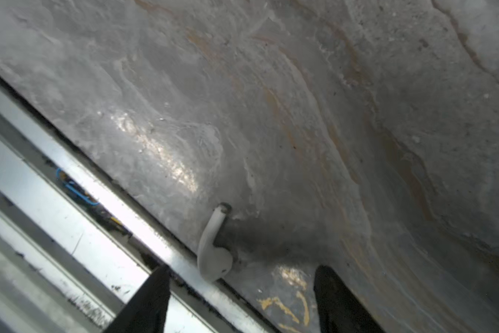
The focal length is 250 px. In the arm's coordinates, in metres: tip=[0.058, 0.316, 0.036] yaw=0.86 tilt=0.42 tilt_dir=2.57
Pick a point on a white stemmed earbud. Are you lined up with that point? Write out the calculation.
White stemmed earbud: pixel (214, 260)
Going straight down, the gripper lands at: (243, 244)
Gap right in the picture ≈ -0.014 m
Gap up in the picture ≈ -0.004 m
Picture right, in the arm's axes = (cos(yaw), sin(yaw)) = (cos(0.86), sin(0.86)) = (0.652, 0.758)
Picture up, in the arm's axes = (-sin(yaw), cos(yaw)) = (-0.758, 0.652)
Move = gap right · picture right + gap up · picture up = -0.014 · (0.652, 0.758) + (-0.004) · (-0.758, 0.652) = (-0.006, -0.013) m
Target = tip + move = (0.058, 0.316) + (-0.006, -0.013) = (0.052, 0.303) m
Length of the move = √((-0.006)² + (-0.013)²) = 0.014 m
Lined up (within 0.02 m)? 0.014 < 0.02, so yes
